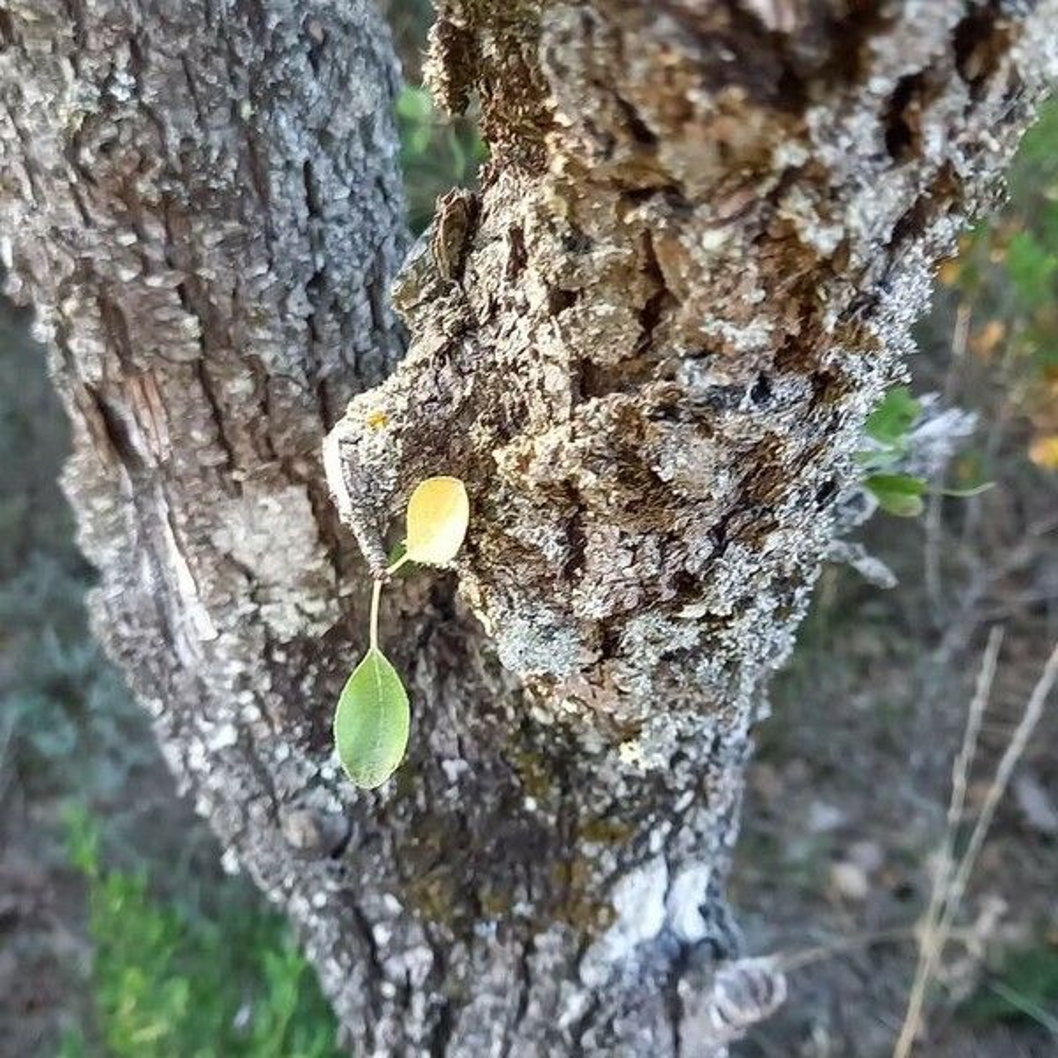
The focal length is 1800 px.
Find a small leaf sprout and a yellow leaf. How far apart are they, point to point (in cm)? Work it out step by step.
Small leaf sprout: at (376, 674), depth ≈ 38.5 cm
Yellow leaf: at (438, 521), depth ≈ 36.4 cm
Difference in the image plane ≈ 3.6 cm
Depth difference = 38.5 − 36.4 = 2.1 cm
Distance = √(difference in the image plane² + depth difference²) = √(3.6² + 2.1²) = 4.2 cm
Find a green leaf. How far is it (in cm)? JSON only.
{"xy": [372, 722], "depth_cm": 38.2}
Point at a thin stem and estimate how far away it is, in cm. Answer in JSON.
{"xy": [374, 612], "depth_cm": 36.9}
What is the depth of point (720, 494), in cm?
35.2
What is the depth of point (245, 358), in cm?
40.7
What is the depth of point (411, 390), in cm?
37.1
